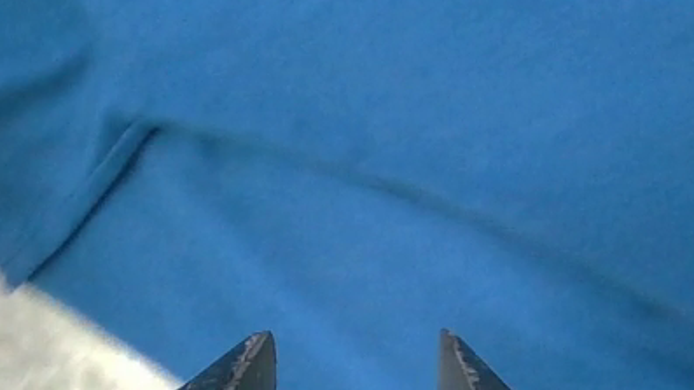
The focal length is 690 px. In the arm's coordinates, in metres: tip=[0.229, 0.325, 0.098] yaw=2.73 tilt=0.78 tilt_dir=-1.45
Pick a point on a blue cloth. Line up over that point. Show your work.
Blue cloth: pixel (226, 95)
Where the gripper would land: (474, 276)
Offset right in the image ≈ -0.091 m
Offset up in the image ≈ 0.056 m
Image right, in the arm's axes = (cos(yaw), sin(yaw)) = (cos(2.73), sin(2.73)) = (-0.916, 0.400)
Image up, in the arm's axes = (-sin(yaw), cos(yaw)) = (-0.400, -0.916)
Move = offset right * image right + offset up * image up = -0.091 * (-0.916, 0.400) + 0.056 * (-0.400, -0.916) = (0.061, -0.088) m
Target = tip + move = (0.229, 0.325) + (0.061, -0.088) = (0.290, 0.237) m
Length of the move = sqrt(0.061^2 + (-0.088)^2) = 0.107 m
Already lined up (within 0.02 m)? 0.107 >= 0.02, so no
